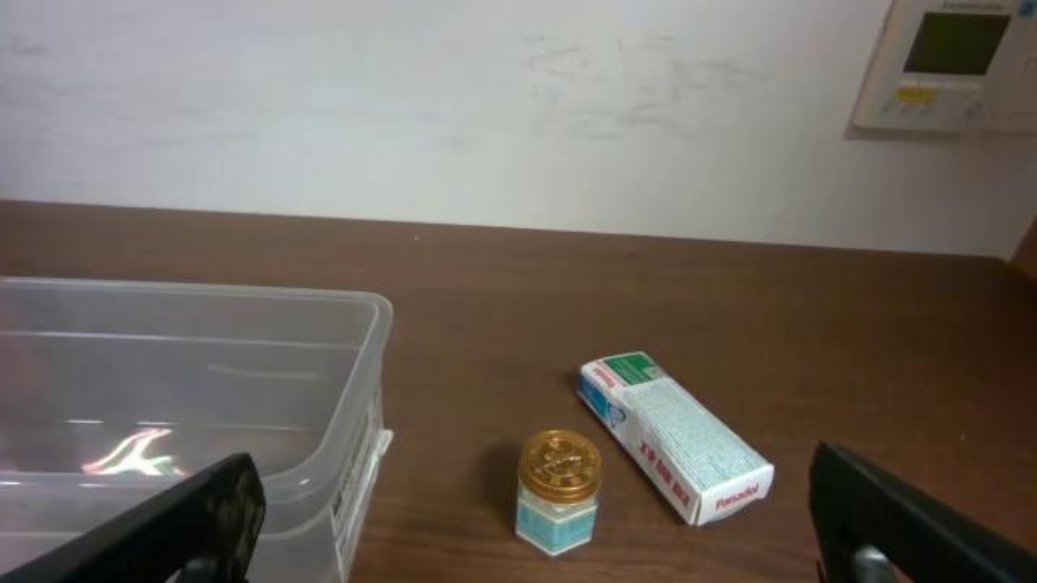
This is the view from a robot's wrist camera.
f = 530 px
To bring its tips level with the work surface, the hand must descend 17 cm.
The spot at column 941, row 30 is 24 cm above the work surface.
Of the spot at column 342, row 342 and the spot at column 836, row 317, the spot at column 836, row 317 is lower.
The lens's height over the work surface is 25 cm.
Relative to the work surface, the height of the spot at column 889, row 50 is 22 cm.
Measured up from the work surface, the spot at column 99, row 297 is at 9 cm.
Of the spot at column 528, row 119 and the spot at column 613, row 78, the spot at column 528, row 119 is lower.
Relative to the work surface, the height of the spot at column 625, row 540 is 0 cm.
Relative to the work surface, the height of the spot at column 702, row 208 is 4 cm.
